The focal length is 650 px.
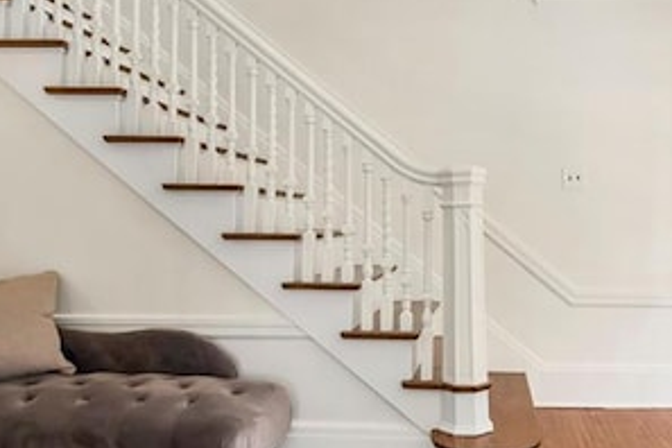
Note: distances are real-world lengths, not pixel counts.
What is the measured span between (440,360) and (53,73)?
215cm

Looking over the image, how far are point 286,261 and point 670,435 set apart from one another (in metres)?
2.05

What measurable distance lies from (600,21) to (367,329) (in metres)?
2.23

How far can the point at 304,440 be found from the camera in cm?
287

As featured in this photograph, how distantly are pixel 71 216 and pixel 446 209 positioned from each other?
1.68 meters

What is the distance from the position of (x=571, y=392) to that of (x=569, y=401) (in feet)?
0.17

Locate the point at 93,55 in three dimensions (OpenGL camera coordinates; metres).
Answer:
(-1.06, 0.77, -3.24)

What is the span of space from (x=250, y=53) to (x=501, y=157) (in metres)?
1.49

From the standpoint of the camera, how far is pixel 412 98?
12.3 feet

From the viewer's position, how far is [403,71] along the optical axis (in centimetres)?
376

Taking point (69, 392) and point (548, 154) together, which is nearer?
point (69, 392)

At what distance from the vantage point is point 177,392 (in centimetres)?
263

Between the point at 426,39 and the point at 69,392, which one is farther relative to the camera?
the point at 426,39

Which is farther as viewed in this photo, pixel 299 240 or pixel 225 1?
pixel 225 1

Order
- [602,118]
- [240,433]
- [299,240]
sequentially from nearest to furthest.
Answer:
[240,433]
[299,240]
[602,118]

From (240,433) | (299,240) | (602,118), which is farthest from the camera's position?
(602,118)

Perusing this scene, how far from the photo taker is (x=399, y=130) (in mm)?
3767

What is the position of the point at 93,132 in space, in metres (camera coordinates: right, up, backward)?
(-1.02, 0.41, -3.13)

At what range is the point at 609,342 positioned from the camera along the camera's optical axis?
3.50 m

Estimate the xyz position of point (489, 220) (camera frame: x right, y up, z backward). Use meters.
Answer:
(0.90, 0.02, -3.66)

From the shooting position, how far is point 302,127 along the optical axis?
12.3 feet

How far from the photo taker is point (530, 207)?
142 inches

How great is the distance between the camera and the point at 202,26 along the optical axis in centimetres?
360
